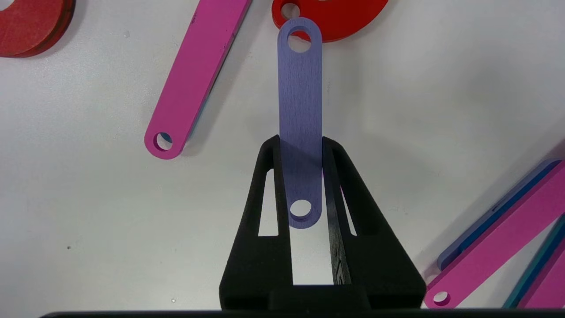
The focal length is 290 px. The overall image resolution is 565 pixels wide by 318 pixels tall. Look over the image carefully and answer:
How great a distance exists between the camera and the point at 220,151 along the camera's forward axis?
6.10 inches

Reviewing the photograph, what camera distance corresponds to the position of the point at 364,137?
0.500 ft

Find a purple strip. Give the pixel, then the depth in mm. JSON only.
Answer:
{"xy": [300, 101], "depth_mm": 118}

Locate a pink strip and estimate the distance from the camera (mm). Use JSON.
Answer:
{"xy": [198, 75], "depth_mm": 136}

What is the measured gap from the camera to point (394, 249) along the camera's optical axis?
0.243 feet

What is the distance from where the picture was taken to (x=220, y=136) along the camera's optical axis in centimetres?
15.3

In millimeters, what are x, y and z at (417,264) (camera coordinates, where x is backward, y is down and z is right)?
(-168, 64, 82)

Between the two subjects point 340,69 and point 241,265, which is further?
point 340,69

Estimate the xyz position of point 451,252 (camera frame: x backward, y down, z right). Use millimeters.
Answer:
(-163, 55, 99)

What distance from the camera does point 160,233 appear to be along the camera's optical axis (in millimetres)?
166

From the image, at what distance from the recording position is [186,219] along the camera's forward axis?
0.537 ft

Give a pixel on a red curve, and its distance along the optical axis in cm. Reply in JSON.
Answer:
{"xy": [335, 17], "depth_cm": 13.5}

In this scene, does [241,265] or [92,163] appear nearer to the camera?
[241,265]

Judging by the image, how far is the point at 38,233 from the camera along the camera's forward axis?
0.166 meters

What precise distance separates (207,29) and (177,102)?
37mm

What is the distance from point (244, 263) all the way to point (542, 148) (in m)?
0.174

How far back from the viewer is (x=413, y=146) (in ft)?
0.502

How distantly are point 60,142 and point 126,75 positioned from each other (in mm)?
54

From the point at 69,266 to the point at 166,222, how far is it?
0.069 meters
